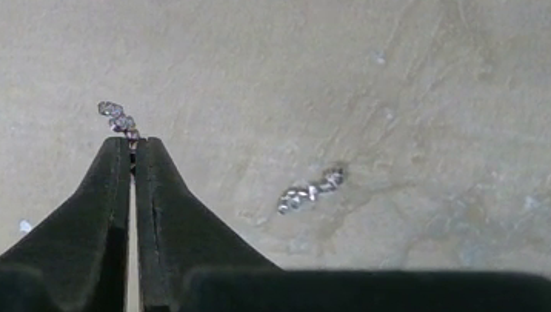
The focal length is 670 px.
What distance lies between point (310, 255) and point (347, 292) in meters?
0.22

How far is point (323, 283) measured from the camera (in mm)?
36

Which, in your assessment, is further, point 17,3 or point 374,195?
point 374,195

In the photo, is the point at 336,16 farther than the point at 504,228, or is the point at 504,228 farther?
the point at 504,228

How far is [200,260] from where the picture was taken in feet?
0.27

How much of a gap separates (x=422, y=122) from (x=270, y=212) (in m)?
0.06

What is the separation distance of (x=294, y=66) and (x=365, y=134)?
0.109ft

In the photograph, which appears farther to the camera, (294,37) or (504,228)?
(504,228)

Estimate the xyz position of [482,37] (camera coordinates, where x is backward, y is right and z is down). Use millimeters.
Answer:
(-224, 64, -38)

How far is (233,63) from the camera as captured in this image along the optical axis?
0.23 meters

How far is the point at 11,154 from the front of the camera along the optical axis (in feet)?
0.79

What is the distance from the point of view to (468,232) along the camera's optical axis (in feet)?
0.81

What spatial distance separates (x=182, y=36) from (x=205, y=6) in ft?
0.04

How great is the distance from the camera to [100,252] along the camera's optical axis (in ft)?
0.27

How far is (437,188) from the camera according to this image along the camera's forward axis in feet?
0.80

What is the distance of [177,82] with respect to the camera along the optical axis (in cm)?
23.0

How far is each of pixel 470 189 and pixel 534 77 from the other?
4.2 cm

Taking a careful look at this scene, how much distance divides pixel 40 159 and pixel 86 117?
0.03 m

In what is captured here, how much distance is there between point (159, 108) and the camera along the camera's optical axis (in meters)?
0.23

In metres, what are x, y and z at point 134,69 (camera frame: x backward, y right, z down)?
(-0.228, -0.049, -0.030)

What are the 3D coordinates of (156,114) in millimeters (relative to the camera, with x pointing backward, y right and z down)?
(-234, -42, -15)
